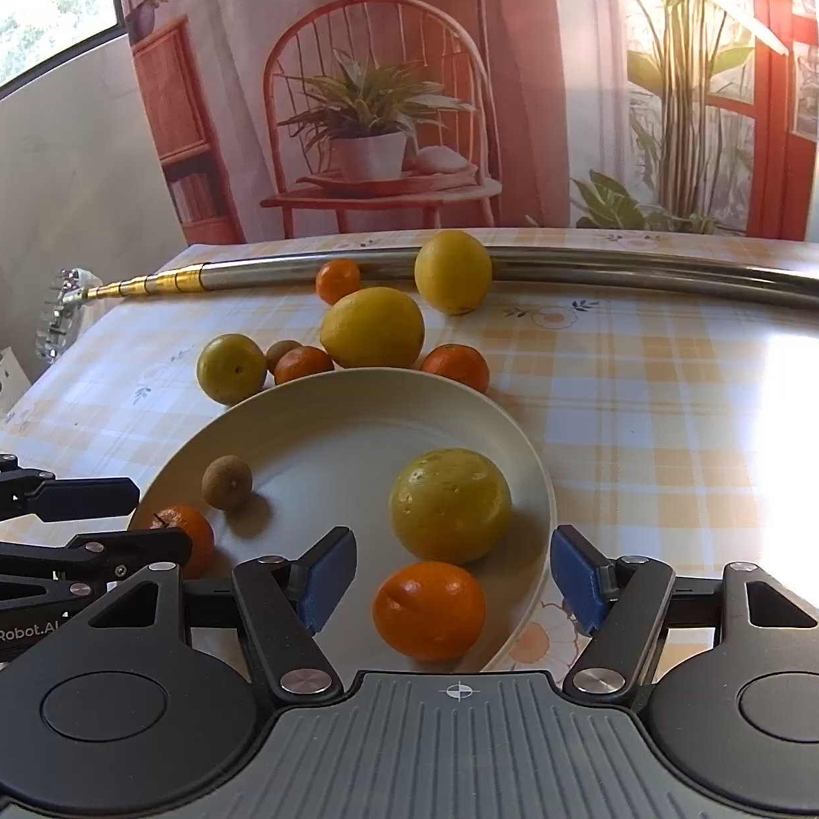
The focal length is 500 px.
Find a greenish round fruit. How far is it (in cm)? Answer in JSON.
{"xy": [232, 368], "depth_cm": 28.1}
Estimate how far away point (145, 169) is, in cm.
98.0
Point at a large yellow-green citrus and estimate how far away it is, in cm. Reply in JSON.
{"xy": [450, 505], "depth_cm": 17.6}
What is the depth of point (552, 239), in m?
0.446
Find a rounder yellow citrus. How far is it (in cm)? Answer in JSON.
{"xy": [454, 272], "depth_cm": 32.2}
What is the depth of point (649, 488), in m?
0.218
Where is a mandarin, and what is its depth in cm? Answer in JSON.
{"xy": [457, 365], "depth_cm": 26.1}
